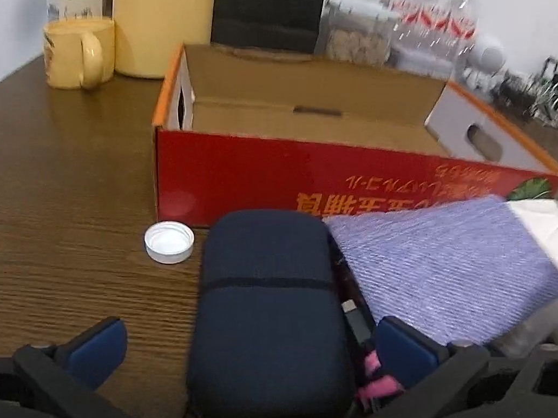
Prompt: Which lies at the greater depth: the red box or the yellow mug? Answer in a sentence.
Response: The yellow mug is further.

Prompt: gripper aperture needed for the white bottle cap located at (168, 241)? Tell me briefly.
Response: The white bottle cap located at (168, 241): about 29 mm.

